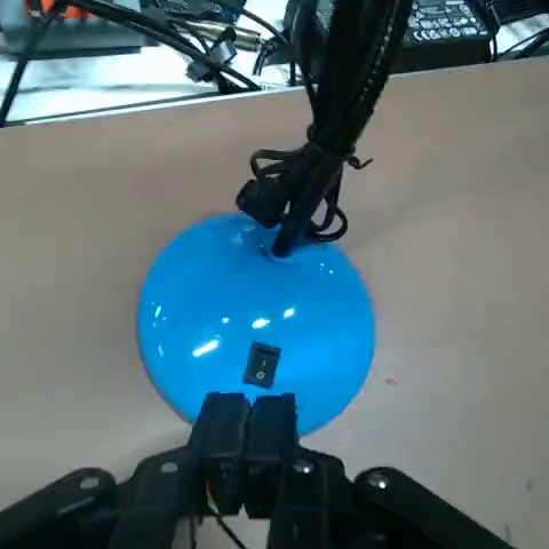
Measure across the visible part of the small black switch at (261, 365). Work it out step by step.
True size ≈ 2.0 cm
Opposite edges: (257, 384), (267, 345)
Size in pixels = sqrt((267 - 257)^2 + (384 - 345)^2) = 40 px
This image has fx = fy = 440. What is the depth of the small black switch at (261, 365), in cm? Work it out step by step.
Distance = focal length * true size / size in pixels = 440 * 2.0 / 40 = 22.0 cm
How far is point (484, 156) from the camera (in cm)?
37.8
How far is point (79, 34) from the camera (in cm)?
31.4
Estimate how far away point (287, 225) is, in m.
0.232
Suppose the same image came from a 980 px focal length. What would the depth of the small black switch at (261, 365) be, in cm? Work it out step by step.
Distance = focal length * true size / size in pixels = 980 * 2.0 / 40 = 49.0 cm
